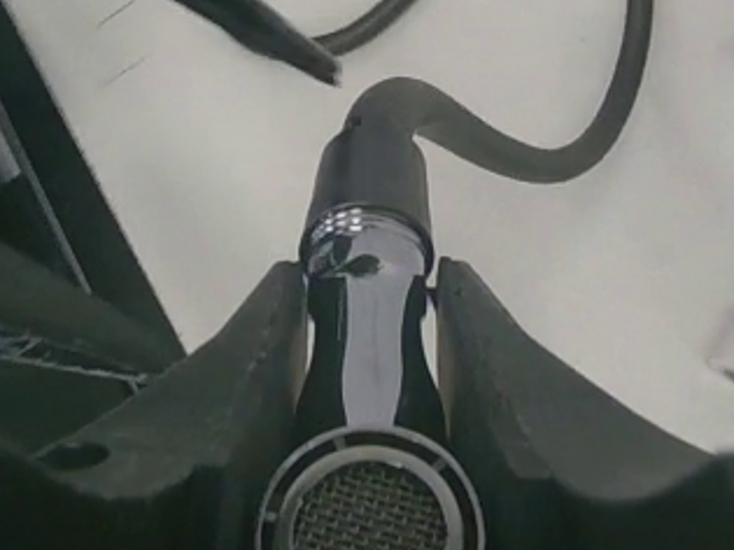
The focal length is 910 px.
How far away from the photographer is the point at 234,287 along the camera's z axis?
48.5 centimetres

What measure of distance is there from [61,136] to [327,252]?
1.451ft

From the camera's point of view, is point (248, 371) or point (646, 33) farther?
point (646, 33)

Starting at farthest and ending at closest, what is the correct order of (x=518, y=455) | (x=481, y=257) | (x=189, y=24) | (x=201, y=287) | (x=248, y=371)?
1. (x=189, y=24)
2. (x=201, y=287)
3. (x=481, y=257)
4. (x=248, y=371)
5. (x=518, y=455)

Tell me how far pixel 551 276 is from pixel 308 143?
150 mm

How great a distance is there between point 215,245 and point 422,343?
0.378m

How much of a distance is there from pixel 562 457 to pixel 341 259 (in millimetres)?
64

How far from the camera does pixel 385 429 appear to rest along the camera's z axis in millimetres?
90

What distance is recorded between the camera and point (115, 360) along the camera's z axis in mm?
180

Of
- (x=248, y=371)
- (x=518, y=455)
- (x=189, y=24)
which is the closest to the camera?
(x=518, y=455)

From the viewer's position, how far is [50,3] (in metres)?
0.560

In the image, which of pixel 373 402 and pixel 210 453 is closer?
pixel 210 453

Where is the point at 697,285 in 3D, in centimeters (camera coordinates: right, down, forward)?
(15.6, 0.5, 42.9)

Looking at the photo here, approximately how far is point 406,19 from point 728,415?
0.263m

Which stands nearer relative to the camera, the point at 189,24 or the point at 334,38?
the point at 334,38

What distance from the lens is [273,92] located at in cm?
50.7

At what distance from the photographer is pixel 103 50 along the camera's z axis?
54.2 cm

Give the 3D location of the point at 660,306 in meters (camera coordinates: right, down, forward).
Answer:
(0.139, 0.014, 0.431)

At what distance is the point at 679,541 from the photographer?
0.131ft

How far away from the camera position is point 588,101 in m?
0.464

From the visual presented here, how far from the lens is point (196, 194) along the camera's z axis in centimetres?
50.3

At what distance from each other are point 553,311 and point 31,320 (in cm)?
31.3

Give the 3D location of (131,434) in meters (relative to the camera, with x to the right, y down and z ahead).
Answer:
(-0.021, 0.014, 0.084)
